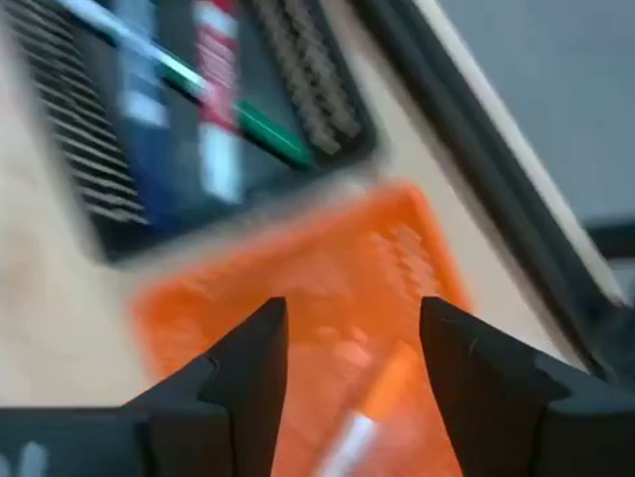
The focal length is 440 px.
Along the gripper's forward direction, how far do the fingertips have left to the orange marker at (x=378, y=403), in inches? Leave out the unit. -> 2.7
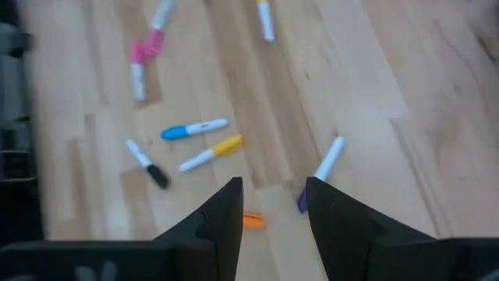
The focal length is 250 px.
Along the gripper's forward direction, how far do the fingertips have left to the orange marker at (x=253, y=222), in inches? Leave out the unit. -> 5.0
